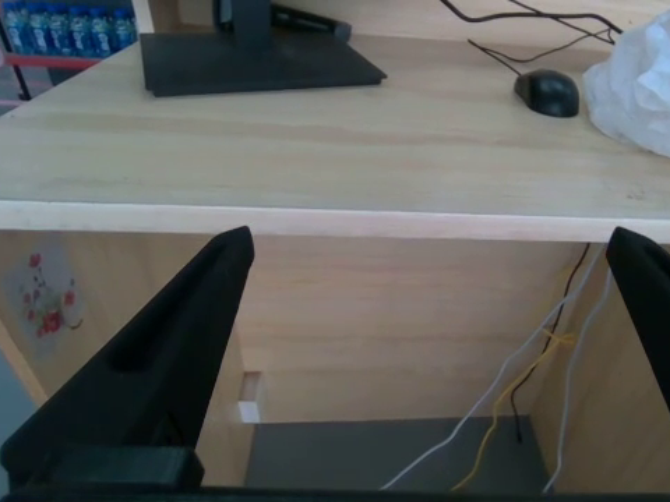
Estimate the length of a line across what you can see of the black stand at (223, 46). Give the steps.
Real size ≈ 22.5 cm
Edge pixels: (141, 51), (347, 40)
Size in the image = sqrt((347 - 141)^2 + (51 - 40)^2) = 206 px
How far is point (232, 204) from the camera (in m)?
0.26
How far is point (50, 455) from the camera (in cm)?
6.4
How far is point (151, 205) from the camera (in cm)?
25.7
